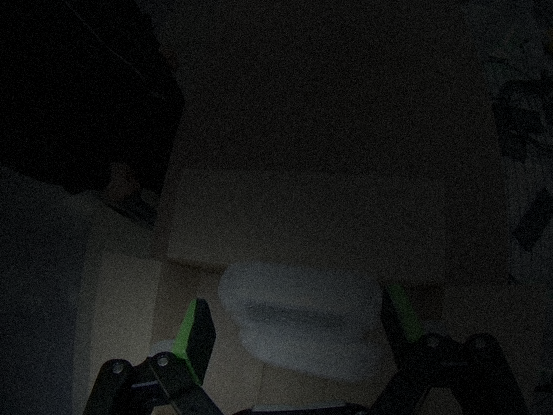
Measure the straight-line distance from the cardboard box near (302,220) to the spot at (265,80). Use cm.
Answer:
about 33.0 centimetres
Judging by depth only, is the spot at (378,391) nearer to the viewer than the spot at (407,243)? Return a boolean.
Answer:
false
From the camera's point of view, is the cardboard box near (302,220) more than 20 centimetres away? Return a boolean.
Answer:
true
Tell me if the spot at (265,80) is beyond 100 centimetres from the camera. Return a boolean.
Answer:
false
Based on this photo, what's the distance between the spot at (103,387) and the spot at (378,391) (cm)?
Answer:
about 42.0 centimetres
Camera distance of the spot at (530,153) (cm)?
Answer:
about 55.3 centimetres
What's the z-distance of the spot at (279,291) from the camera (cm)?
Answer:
about 31.7 centimetres
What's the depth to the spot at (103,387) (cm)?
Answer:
about 7.6 centimetres
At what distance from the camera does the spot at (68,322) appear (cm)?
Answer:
about 153.8 centimetres
